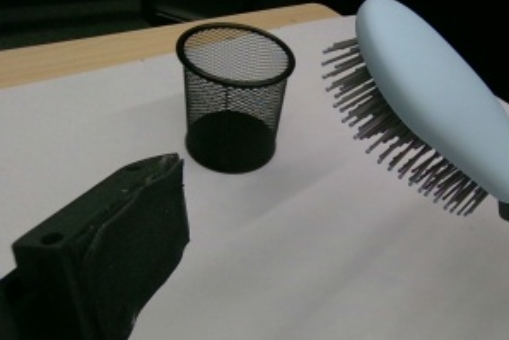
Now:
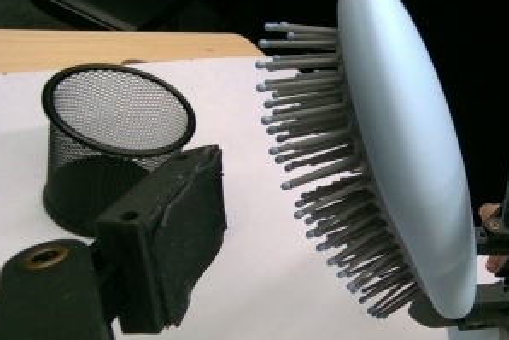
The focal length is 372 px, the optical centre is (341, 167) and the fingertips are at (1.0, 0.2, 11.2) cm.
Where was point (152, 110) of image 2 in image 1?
[260, 53]
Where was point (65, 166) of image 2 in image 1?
[198, 120]
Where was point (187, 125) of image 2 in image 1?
[288, 62]
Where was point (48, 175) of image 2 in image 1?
[187, 125]
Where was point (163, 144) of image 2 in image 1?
[272, 76]
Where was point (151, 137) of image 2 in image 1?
[262, 72]
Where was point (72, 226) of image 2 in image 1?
[210, 162]
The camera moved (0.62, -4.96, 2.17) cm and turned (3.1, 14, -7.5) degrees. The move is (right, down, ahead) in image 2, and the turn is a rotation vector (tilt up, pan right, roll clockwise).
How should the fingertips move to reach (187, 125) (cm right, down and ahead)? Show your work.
In image 1: (288, 62)
Lens distortion: small
With the camera's turn undone = (288, 62) rotated by (-3.1, -14, 7.5) degrees = (206, 65)
Disparity in y = 65 - 125 = -60 px
Pixels from centre = 65 - 167 = -102 px
Depth = (focal length * move down - pixels from centre * move ahead) / disparity = (372 * (-4.96) - (-102) * 2.17) / (-60) = (-1845.12 - (-221.34)) / (-60) = -1623.78 / (-60) = 27.1 cm
Right of the camera = (x - centre x) * depth / focal length = (187 - 341) * 27.1 / 372 = -11.2 cm
Down from the camera = (y - centre y) * depth / focal length = (125 - 167) * 27.1 / 372 = -3.1 cm
Offset = (right, down, depth) - fingertips = (-11.2, -3.1, 27.1) - (1.0, 0.2, 11.2) = (-12.2, -3.3, 15.9) cm
Is that point where the fingertips would close? no
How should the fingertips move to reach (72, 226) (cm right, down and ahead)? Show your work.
In image 1: (210, 162)
Lens distortion: small
With the camera's turn undone = (210, 162) rotated by (-3.1, -14, 7.5) degrees = (97, 157)
Disparity in y = 157 - 226 = -69 px
Pixels from centre = 157 - 167 = -10 px
Depth = (focal length * move down - pixels from centre * move ahead) / disparity = (372 * (-4.96) - (-10) * 2.17) / (-69) = (-1845.12 - (-21.7)) / (-69) = -1823.42 / (-69) = 26.4 cm
Right of the camera ≈ -19.3 cm
Down from the camera ≈ 4.2 cm
Offset = (right, down, depth) - fingertips = (-19.3, 4.2, 26.4) - (1.0, 0.2, 11.2) = (-20.3, 4.0, 15.2) cm
Is that point where the fingertips would close? no
